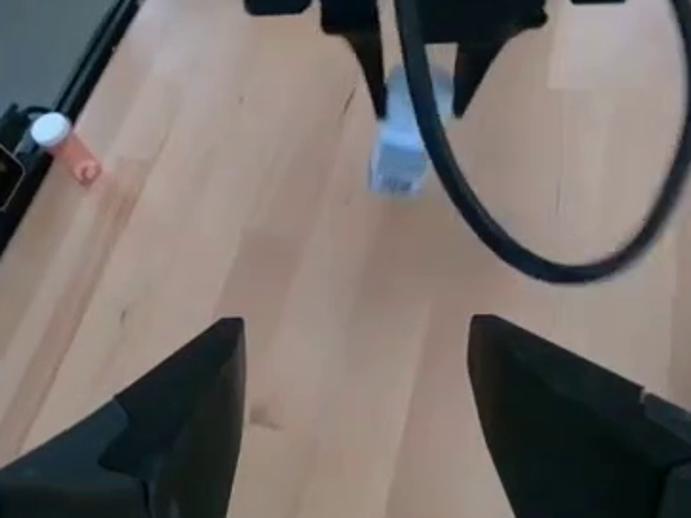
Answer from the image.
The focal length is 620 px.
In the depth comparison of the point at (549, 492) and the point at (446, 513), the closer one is the point at (549, 492).
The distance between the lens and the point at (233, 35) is 539mm.
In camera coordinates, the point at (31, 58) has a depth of 1762mm.
